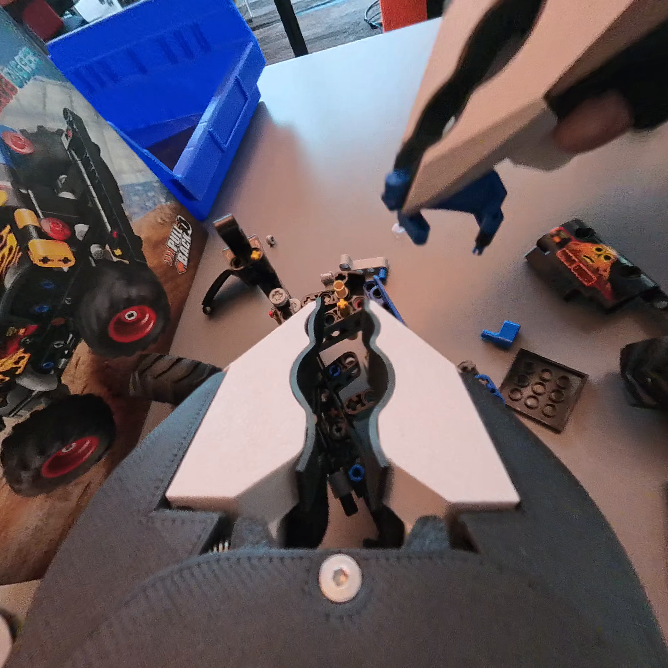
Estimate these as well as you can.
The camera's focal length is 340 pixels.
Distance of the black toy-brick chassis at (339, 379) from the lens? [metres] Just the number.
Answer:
0.136
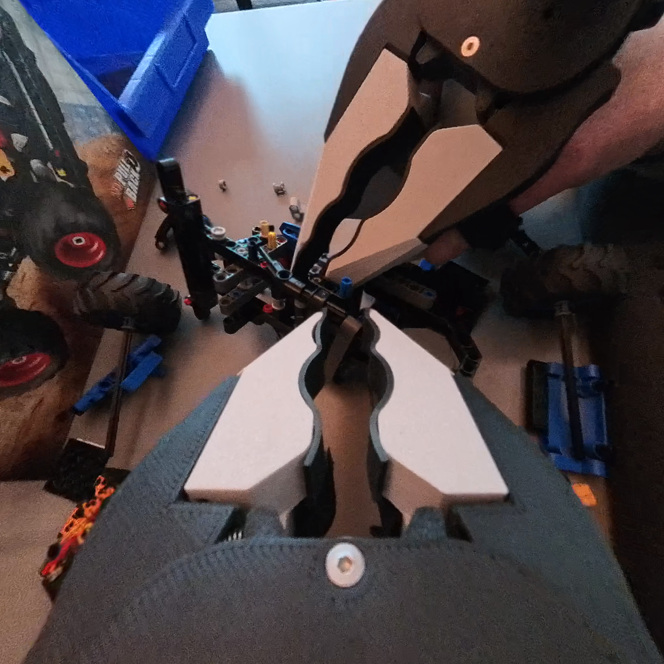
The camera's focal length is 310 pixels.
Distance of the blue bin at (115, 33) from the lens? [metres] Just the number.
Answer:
0.395
